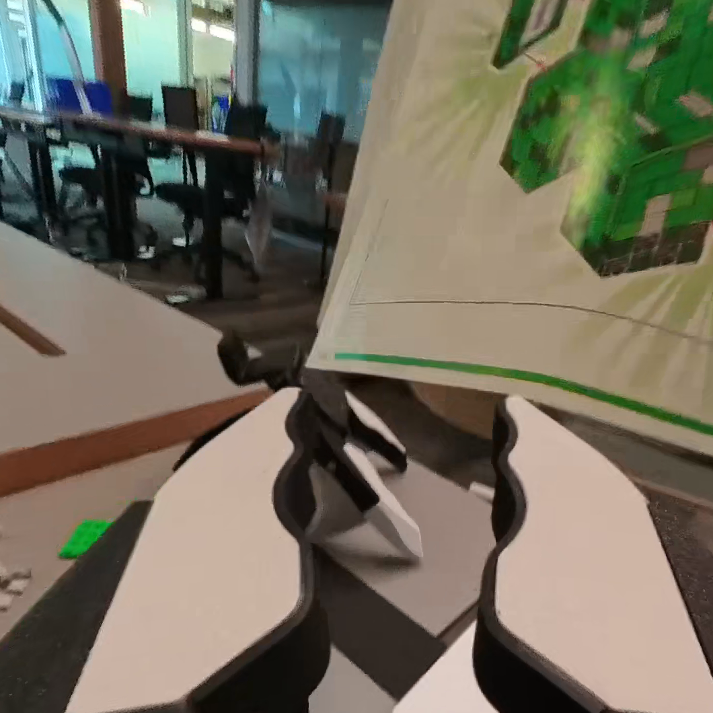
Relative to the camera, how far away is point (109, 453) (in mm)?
415

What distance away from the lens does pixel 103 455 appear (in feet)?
1.351

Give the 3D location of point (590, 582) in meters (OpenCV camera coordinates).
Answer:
(0.033, 0.033, 0.070)

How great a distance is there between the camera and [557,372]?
167 millimetres

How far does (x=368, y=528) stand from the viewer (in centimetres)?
37.2

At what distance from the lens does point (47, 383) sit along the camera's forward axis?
469 mm

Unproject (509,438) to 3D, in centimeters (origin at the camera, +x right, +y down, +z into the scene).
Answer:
(3.2, 1.8, 10.7)

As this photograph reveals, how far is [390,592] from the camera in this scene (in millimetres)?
314

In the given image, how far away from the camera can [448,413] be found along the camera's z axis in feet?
0.685

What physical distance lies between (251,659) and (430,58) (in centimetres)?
21.4

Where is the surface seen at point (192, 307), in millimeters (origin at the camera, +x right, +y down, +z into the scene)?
(-876, -210, 3132)

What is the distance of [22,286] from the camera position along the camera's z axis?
0.714m

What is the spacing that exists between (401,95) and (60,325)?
0.507 metres

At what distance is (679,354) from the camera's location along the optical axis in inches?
5.80
